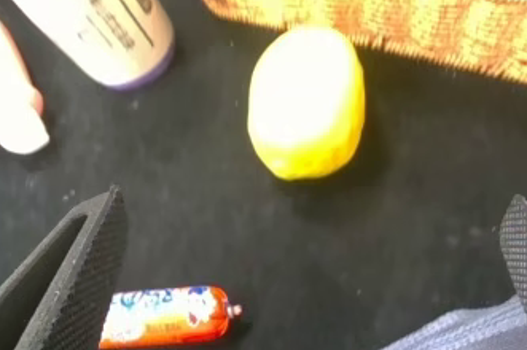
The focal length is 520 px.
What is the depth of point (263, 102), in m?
0.26
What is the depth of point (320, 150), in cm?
25.1
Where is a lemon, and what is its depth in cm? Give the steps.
Position in the image: (308, 101)
Edges: (306, 26), (306, 178)
Size in the image = 178 − 26 = 152 px
Real size ≈ 7.9 cm
Depth = focal length × real size / size in the image = 520 × 7.9 / 152 = 27.0 cm
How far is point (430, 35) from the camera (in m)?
0.28
